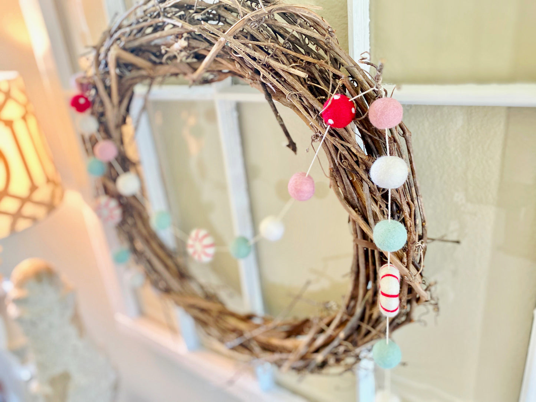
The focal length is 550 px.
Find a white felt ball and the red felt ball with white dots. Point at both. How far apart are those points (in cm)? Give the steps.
White felt ball: at (389, 172), depth: about 37.2 cm
Red felt ball with white dots: at (338, 111), depth: about 37.4 cm
Gap in the image plane: about 5.3 cm
Depth gap = 37.4 - 37.2 = 0.2 cm
Total distance = sqrt(gap in the image plane^2 + depth gap^2) = sqrt(5.3^2 + 0.2^2) = 5.3 cm
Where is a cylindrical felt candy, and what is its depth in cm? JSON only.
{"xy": [389, 290], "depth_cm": 40.5}
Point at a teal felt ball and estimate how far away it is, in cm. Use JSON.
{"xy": [390, 235], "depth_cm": 38.6}
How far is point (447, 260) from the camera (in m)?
0.49
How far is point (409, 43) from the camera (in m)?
0.43
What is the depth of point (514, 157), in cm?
42.6
